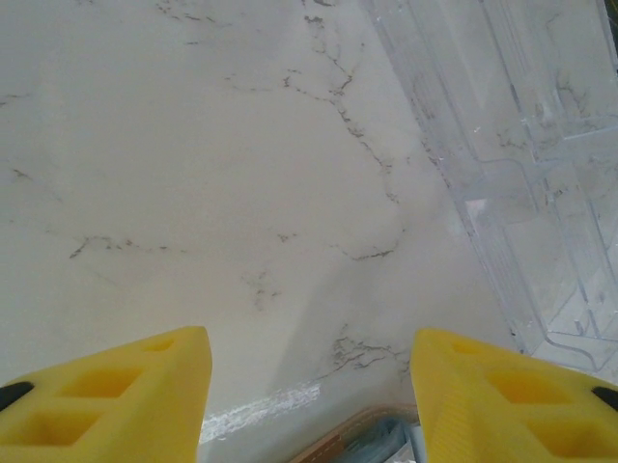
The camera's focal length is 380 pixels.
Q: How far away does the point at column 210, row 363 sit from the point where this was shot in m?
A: 0.095
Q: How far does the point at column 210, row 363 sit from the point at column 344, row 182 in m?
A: 0.076
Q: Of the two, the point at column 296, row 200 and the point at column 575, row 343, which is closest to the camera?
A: point at column 296, row 200
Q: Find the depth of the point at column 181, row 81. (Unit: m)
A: 0.109
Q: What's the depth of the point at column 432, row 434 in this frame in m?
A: 0.081
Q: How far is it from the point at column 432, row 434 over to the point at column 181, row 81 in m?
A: 0.112
